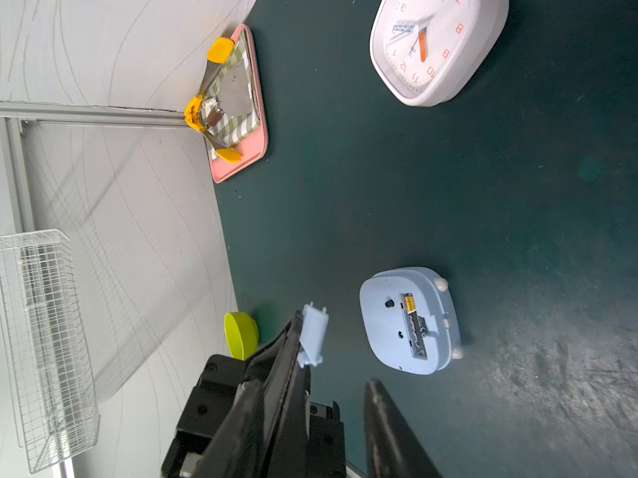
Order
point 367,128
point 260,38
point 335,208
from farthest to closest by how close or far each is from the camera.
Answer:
point 260,38, point 335,208, point 367,128

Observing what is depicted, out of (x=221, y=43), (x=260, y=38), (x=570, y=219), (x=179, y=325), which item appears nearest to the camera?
(x=570, y=219)

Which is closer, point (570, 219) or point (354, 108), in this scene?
point (570, 219)

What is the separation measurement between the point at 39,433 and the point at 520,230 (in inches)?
32.71

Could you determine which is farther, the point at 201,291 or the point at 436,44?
the point at 201,291

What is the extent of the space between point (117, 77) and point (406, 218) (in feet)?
2.107

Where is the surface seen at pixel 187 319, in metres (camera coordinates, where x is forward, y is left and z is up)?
(0.727, 0.330, -0.188)

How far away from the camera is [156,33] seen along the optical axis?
1.679ft

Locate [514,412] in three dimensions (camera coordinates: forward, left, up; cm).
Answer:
(25.9, -16.4, -13.6)

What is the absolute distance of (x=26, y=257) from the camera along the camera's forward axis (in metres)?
0.556

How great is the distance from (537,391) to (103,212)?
80.6 centimetres

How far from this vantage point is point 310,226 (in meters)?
0.452

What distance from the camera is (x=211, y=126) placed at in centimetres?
64.3

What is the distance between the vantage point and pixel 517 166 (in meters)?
0.231

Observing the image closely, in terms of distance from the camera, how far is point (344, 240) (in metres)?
0.396

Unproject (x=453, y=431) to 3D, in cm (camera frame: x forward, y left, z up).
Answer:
(30.9, -13.5, -18.2)

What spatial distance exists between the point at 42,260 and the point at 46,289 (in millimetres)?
54

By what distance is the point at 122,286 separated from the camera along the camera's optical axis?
660 mm

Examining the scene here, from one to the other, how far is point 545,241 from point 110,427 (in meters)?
0.818

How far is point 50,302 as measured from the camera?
1.872ft

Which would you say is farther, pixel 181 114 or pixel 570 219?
pixel 181 114

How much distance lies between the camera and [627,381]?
0.661 ft

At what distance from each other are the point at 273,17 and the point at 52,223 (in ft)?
1.965
